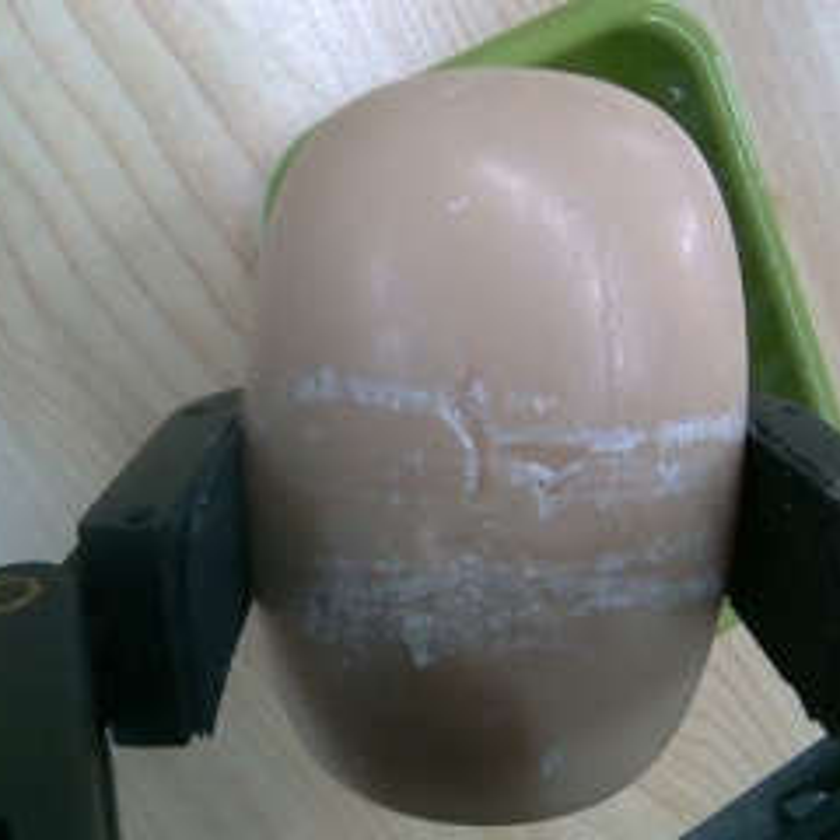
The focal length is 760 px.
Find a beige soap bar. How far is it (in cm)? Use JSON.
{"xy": [495, 411], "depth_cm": 7.2}
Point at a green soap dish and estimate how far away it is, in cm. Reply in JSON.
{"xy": [628, 43], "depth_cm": 14.0}
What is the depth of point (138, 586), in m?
0.067
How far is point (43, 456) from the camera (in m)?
0.160
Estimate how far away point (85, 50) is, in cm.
14.9
